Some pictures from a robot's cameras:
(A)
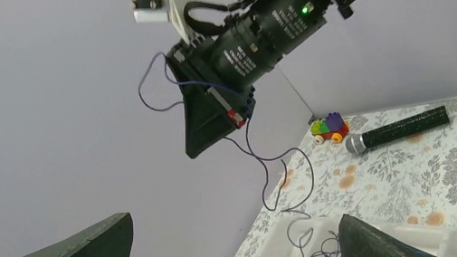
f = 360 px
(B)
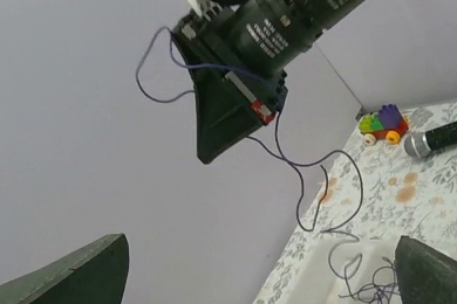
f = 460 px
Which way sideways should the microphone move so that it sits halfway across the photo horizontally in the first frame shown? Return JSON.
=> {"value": "left"}
